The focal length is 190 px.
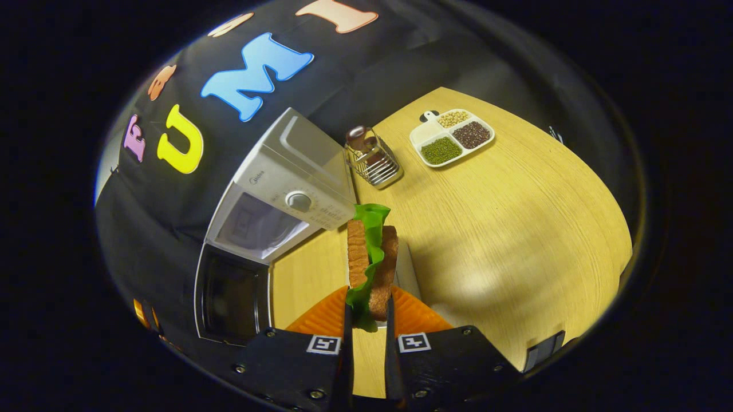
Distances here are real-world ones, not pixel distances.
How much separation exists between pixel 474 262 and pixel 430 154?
0.231 m

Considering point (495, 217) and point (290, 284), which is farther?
point (290, 284)

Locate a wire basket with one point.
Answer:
(375, 160)

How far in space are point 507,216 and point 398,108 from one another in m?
0.495

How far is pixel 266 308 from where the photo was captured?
1.391 feet

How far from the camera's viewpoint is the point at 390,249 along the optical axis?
0.442 feet

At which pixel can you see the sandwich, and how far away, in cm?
(372, 260), 12.4 cm

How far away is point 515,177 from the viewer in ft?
0.675

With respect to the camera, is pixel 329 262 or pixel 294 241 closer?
pixel 329 262

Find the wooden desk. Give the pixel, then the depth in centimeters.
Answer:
(515, 217), 18.7 centimeters

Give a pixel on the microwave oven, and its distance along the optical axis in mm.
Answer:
(286, 194), 285 mm

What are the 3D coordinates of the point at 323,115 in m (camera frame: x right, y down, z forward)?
(-0.134, -0.335, 0.494)

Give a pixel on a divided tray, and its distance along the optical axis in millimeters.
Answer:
[452, 137], 293 millimeters

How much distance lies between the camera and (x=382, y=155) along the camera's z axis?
315 millimetres

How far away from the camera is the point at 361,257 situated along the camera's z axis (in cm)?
12.9

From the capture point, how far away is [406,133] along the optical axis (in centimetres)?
41.6

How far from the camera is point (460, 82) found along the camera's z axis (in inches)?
15.75

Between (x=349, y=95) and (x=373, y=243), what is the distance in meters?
0.536

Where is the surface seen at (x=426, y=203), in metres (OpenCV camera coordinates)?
(0.101, -0.012, 0.298)

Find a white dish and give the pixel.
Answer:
[408, 269]

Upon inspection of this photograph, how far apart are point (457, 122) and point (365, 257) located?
347mm

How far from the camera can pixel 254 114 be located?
443 mm

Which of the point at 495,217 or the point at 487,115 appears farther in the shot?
the point at 487,115
